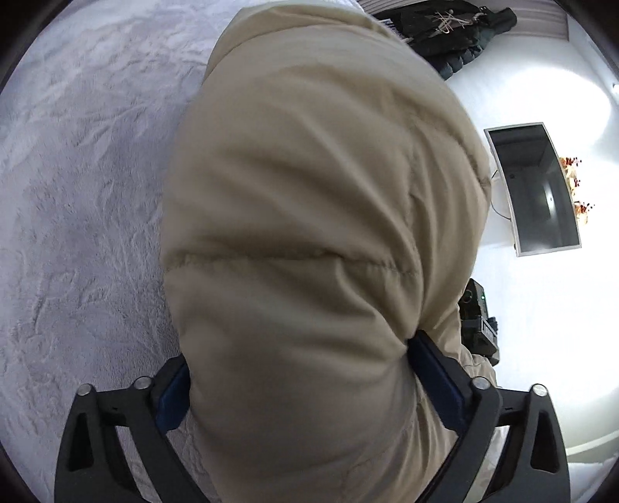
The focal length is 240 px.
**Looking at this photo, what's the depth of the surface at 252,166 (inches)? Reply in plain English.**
The depth of the surface at 252,166 is 2.4 in.

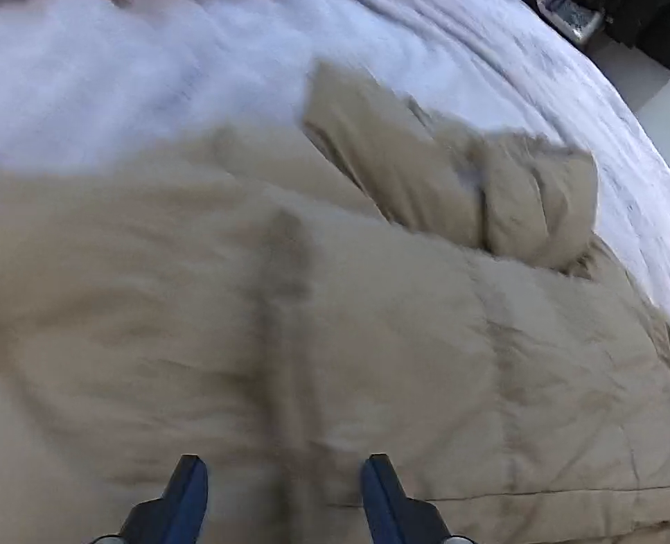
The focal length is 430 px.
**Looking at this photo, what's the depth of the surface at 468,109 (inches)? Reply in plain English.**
The depth of the surface at 468,109 is 16.1 in.

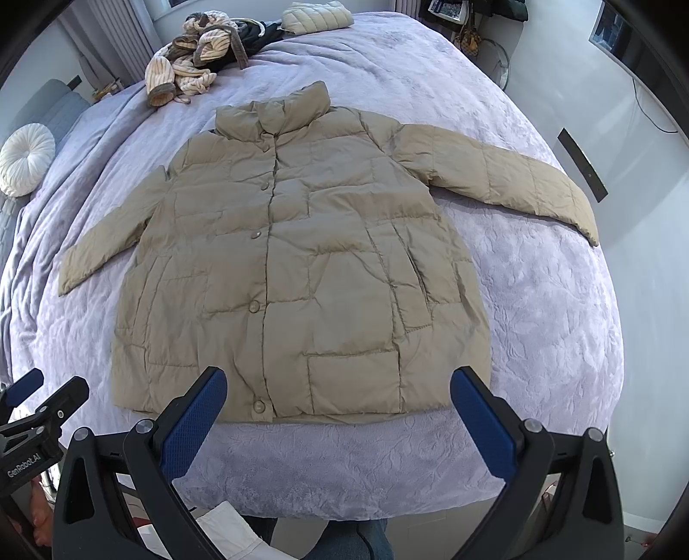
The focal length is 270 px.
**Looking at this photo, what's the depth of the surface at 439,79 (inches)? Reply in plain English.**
The depth of the surface at 439,79 is 19.2 in.

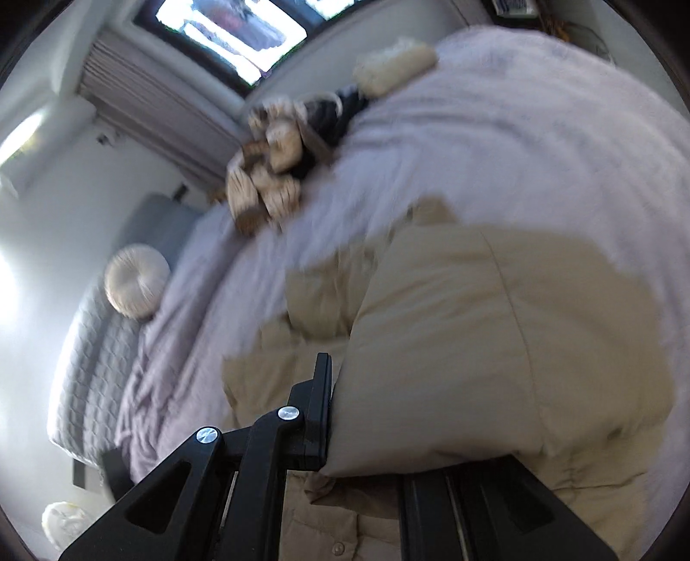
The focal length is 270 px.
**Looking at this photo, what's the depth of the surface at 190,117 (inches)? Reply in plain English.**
The depth of the surface at 190,117 is 49.9 in.

